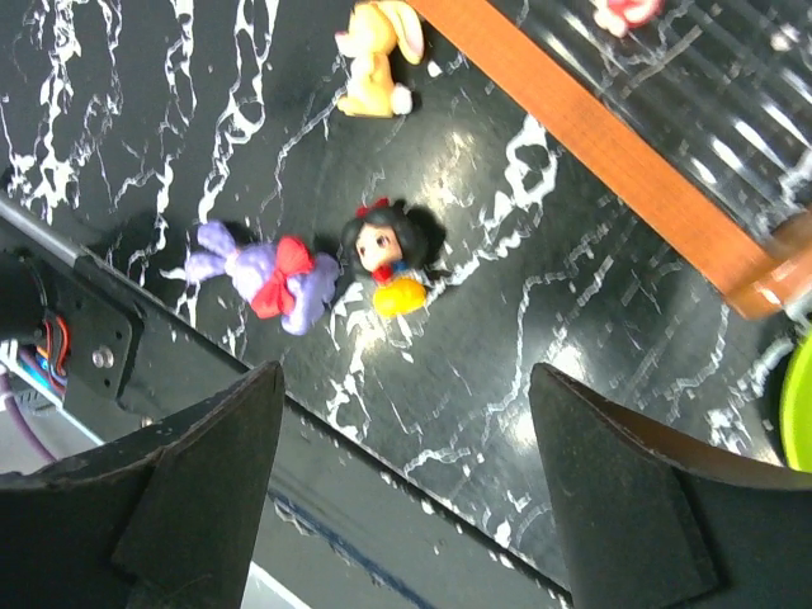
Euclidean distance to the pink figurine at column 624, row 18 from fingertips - 14.5 cm
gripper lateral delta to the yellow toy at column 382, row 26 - left 1.0 cm
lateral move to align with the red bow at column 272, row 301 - left 6.6 cm
